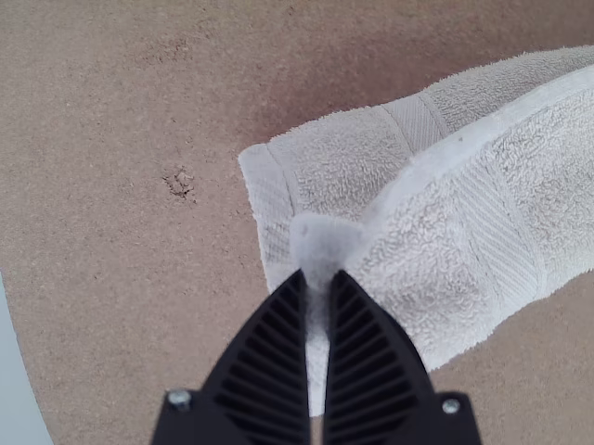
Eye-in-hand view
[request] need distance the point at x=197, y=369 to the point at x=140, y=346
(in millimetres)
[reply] I get 31 mm.
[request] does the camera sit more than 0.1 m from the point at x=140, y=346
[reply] yes
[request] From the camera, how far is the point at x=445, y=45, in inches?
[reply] The depth is 9.5 in.
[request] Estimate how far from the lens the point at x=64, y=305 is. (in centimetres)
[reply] 23.4 cm, roughly.
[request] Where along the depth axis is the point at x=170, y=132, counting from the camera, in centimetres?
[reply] 23.5 cm, roughly.
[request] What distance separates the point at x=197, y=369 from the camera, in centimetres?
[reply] Its depth is about 23.7 cm.
